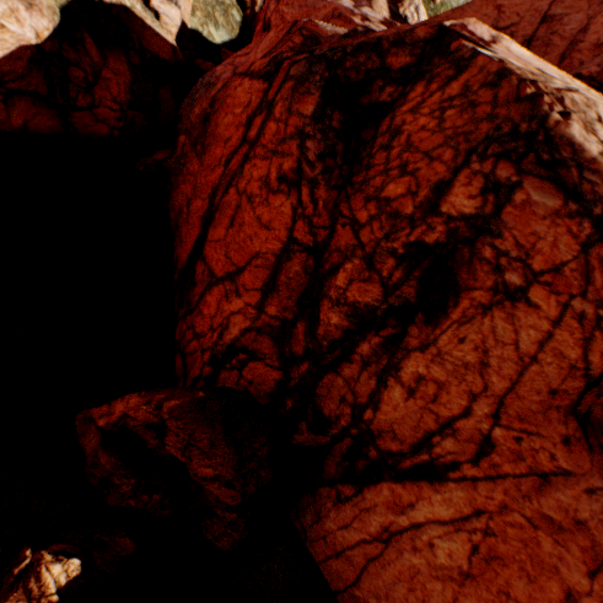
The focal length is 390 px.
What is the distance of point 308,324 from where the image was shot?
9533 millimetres

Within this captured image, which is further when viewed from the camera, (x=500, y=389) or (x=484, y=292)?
(x=500, y=389)

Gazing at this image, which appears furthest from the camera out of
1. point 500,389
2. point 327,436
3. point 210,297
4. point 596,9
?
point 596,9

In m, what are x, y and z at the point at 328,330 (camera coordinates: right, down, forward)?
(0.64, 0.68, 9.16)

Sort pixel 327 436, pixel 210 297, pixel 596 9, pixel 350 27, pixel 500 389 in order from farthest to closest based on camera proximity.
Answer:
pixel 596 9 → pixel 350 27 → pixel 210 297 → pixel 327 436 → pixel 500 389

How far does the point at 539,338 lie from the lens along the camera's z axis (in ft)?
25.8

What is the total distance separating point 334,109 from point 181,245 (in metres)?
7.15

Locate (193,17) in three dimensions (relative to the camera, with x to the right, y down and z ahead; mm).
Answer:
(-6052, -15994, 22283)

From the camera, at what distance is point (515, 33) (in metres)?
28.3

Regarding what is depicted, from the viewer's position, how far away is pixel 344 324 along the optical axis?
9044 millimetres

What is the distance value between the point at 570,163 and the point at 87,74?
15.9 meters

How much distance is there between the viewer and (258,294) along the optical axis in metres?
10.1

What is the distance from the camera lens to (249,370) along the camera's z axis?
1047cm

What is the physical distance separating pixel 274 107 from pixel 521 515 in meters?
11.6

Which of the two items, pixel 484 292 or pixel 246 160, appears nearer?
pixel 484 292

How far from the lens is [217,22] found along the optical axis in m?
24.0

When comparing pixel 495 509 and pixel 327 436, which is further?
pixel 327 436

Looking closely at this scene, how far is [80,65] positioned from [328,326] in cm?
1349

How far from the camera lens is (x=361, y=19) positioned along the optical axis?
12.7 metres

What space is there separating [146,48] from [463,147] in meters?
16.0

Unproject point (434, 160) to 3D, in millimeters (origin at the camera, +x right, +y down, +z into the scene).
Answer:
(2822, -3000, 8132)

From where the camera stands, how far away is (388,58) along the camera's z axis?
32.7 ft

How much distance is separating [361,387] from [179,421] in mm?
4277
